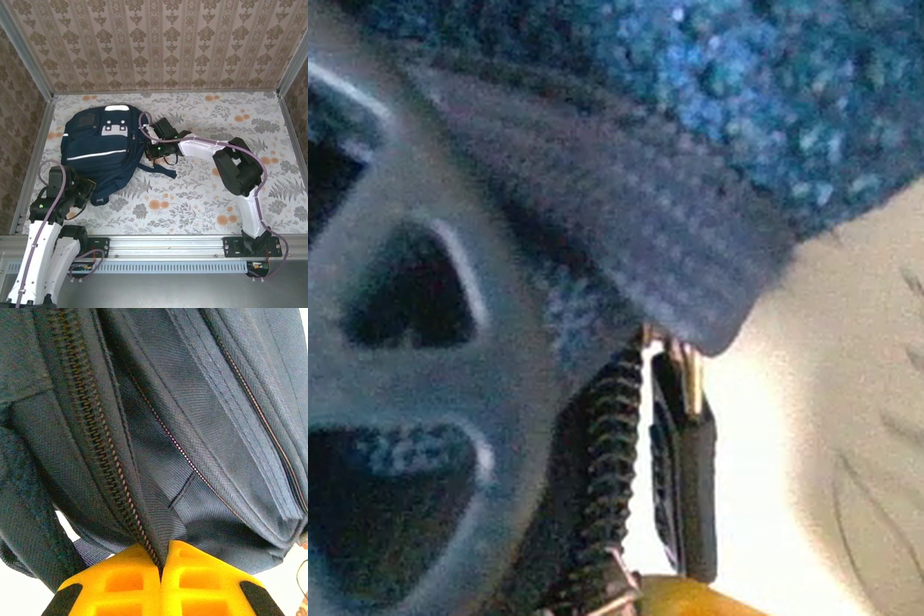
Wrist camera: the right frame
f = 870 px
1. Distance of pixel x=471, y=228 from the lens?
0.045 meters
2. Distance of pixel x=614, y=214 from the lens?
0.051 meters
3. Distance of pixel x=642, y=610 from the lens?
0.083 meters
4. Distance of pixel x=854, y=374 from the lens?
0.123 meters
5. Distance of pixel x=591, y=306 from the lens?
0.053 meters
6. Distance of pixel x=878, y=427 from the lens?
0.121 meters
